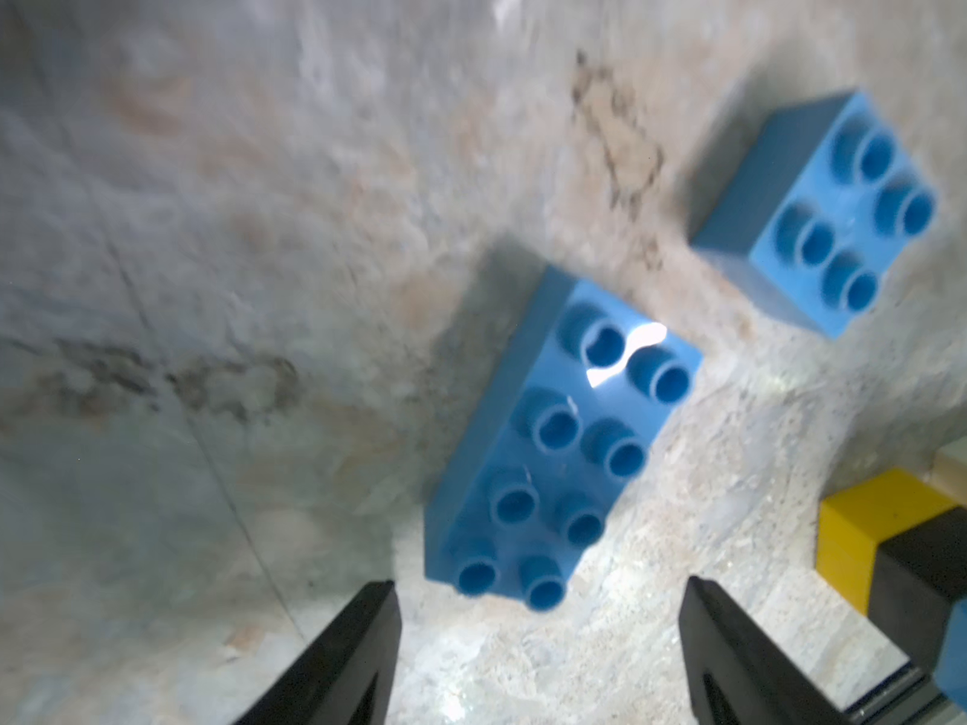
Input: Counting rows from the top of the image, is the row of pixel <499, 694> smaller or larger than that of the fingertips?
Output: Larger.
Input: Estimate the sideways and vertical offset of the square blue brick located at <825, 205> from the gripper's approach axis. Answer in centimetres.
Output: 5.4cm right and 7.9cm up.
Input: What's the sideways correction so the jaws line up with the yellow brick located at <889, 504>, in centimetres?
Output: 10.9cm right.
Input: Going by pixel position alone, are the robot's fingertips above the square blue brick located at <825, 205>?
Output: No.
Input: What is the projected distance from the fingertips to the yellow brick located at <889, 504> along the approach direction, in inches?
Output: 1.3in.
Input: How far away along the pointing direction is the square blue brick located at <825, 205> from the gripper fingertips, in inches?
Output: 0.7in.
